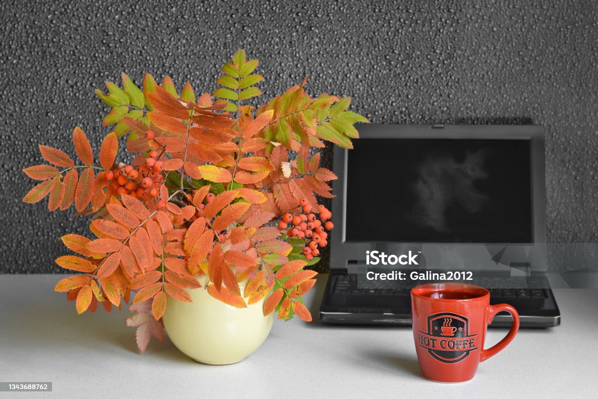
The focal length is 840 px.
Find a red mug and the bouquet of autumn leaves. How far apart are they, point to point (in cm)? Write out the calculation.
Red mug: at (455, 329), depth ≈ 84.7 cm
Bouquet of autumn leaves: at (198, 196), depth ≈ 84.1 cm
Difference in the image plane ≈ 29.2 cm
Depth difference = 84.7 - 84.1 = 0.6 cm
Straight-line distance = √(difference in the image plane² + depth difference²) = √(29.2² + 0.6²) = 29.2 cm
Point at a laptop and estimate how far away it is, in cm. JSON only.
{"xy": [440, 219], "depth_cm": 121.1}
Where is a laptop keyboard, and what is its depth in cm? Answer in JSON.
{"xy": [352, 289], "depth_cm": 109.2}
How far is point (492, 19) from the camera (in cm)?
125.6
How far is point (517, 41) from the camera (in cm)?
125.6
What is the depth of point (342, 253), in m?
1.210
